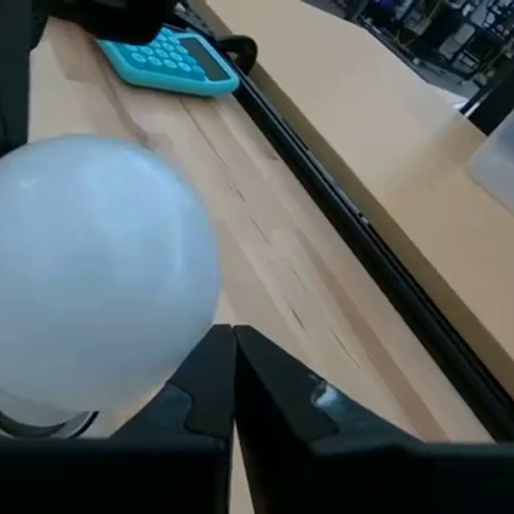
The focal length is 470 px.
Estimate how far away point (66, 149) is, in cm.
9.0
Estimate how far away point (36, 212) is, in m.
0.082
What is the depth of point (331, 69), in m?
0.831
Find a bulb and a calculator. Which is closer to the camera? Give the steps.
Bulb: at (79, 273), depth: about 8.0 cm
Calculator: at (177, 64), depth: about 49.3 cm
Comparison: 8.0 < 49.3
Closer to the camera: bulb
